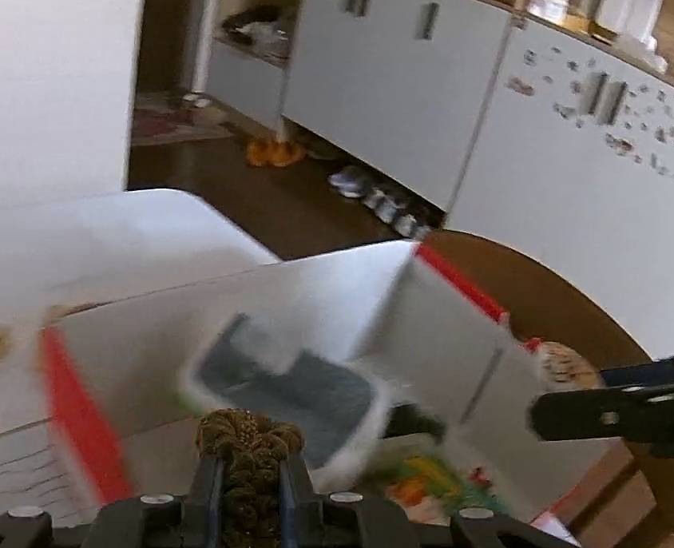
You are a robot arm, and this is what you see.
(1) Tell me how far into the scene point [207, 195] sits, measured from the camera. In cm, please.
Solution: 232.1 cm
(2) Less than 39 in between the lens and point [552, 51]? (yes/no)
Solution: no
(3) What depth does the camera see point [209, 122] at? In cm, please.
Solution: 289.4 cm
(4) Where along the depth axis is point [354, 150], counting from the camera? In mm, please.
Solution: 2480 mm
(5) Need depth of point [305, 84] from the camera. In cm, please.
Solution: 257.0 cm
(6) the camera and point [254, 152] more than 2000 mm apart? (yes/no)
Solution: yes
